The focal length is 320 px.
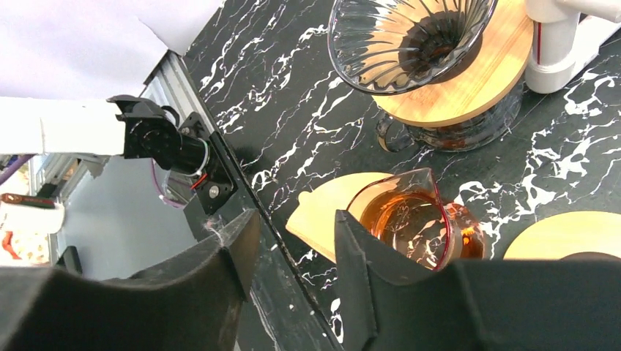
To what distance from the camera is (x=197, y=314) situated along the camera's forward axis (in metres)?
0.06

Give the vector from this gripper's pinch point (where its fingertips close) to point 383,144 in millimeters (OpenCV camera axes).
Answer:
(75, -50, 148)

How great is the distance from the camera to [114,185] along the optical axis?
683 mm

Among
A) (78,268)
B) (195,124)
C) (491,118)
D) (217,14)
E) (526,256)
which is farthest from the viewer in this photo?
(78,268)

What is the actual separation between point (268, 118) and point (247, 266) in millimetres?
381

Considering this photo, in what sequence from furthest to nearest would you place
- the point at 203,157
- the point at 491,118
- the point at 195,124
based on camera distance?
the point at 195,124
the point at 203,157
the point at 491,118

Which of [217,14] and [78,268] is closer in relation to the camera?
[217,14]

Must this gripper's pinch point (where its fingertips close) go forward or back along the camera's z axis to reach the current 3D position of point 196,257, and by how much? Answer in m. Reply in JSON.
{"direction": "back", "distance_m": 0.063}

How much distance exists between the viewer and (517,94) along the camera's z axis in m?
0.27

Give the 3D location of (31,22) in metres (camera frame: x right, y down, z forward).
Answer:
(-0.464, -0.261, 0.524)

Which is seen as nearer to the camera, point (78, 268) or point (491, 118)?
point (491, 118)

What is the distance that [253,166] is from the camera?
1.525 ft

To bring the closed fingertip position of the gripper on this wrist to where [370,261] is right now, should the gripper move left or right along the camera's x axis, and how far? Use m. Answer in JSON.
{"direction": "right", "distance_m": 0.024}

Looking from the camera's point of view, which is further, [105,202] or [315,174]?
[105,202]

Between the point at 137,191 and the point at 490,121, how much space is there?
61.5 cm

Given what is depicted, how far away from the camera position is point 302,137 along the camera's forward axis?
42.8 centimetres

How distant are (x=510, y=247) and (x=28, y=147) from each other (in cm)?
48.0

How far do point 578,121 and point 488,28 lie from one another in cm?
12.8

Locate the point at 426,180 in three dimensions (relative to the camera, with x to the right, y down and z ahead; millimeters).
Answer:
(74, 1, 203)

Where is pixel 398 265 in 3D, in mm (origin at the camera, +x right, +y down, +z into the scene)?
(22, 22, 80)

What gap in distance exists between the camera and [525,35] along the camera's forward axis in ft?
0.68

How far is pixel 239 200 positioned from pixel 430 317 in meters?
0.45

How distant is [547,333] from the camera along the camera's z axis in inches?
1.14

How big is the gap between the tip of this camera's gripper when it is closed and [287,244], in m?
0.26

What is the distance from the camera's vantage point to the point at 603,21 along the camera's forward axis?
0.25m

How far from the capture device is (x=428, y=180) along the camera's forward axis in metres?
0.20

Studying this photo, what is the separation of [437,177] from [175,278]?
0.30 meters
